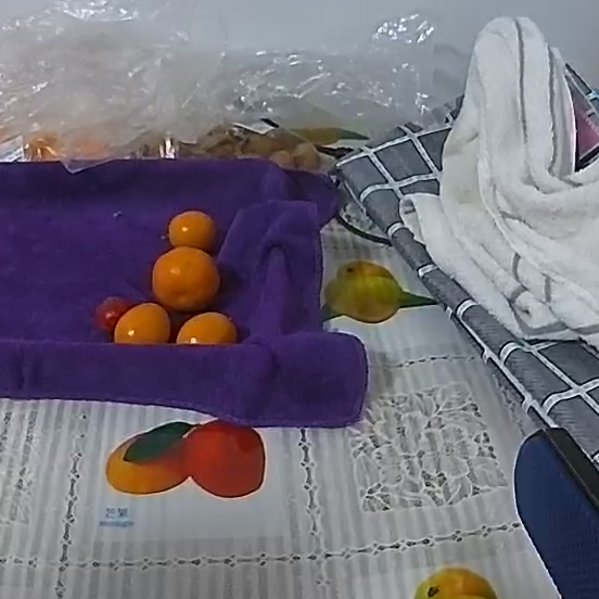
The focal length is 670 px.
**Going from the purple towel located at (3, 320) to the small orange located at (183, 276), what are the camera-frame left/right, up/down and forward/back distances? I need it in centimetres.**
12.4 centimetres right, 3.2 centimetres up, 1.5 centimetres back

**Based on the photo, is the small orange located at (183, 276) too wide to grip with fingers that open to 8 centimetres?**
no

